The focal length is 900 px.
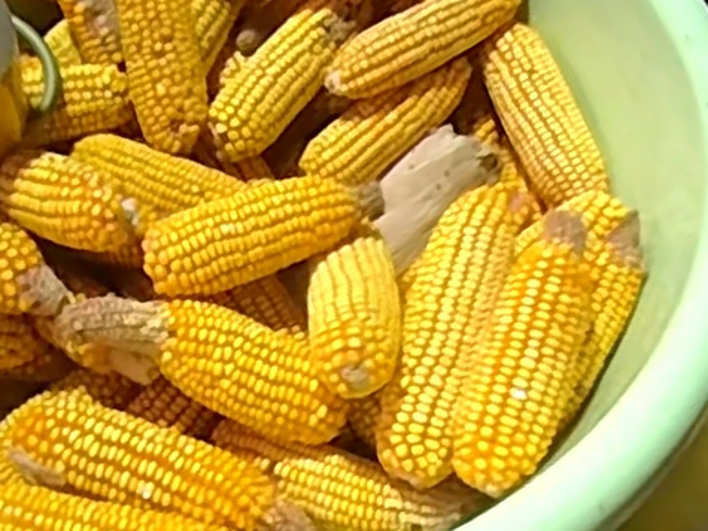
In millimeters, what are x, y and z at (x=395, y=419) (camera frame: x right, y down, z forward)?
(20, 76, 444)

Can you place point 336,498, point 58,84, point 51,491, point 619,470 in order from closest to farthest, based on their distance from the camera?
point 619,470, point 51,491, point 336,498, point 58,84

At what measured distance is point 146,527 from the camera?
42.1 cm

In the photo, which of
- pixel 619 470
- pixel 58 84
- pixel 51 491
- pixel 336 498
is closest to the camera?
pixel 619 470

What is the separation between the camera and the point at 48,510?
16.22 inches

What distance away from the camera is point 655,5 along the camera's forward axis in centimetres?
53.4

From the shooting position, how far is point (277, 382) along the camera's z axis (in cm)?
45.3

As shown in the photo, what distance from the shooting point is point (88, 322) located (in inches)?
17.67

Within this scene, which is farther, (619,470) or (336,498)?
(336,498)

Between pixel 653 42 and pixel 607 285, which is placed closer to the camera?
pixel 607 285

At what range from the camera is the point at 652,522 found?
1.974 ft

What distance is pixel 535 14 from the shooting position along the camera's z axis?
24.67 inches

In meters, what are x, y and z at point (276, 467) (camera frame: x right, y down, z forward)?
(-0.041, 0.106, 0.475)

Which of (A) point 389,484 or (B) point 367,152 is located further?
(B) point 367,152

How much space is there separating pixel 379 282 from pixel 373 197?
62 mm

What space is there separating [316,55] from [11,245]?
224 mm

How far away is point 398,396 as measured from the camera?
0.446 m

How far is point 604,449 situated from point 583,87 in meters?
0.313

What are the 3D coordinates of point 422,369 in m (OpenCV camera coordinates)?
(0.034, 0.051, 0.445)

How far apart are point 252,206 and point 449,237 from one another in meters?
0.104

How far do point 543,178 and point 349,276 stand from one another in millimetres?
176

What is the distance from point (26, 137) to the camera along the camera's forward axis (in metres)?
0.538

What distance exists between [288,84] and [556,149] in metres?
0.172
